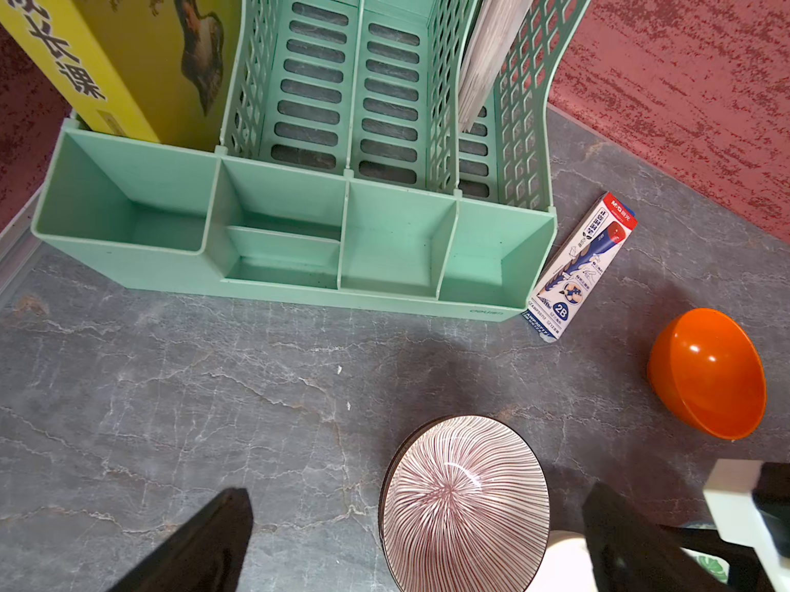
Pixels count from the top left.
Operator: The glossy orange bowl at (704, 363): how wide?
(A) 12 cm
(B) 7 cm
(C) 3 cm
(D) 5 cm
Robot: A
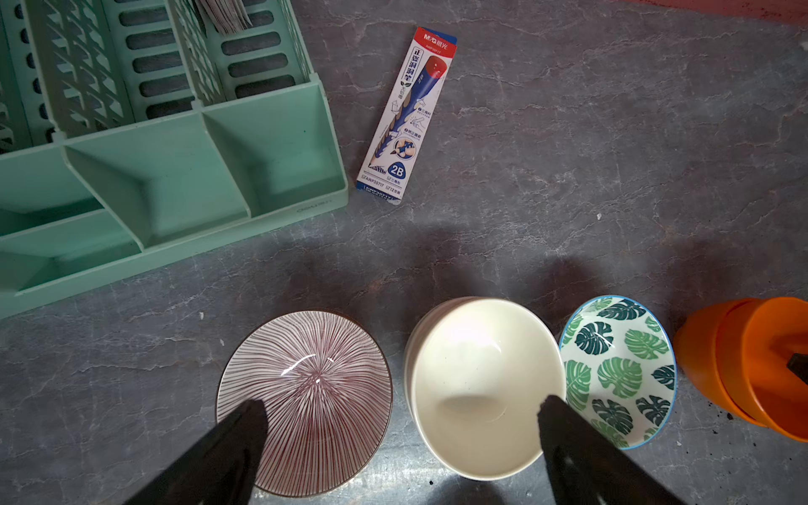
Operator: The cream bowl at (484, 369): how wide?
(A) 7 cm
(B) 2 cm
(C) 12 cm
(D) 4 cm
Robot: C
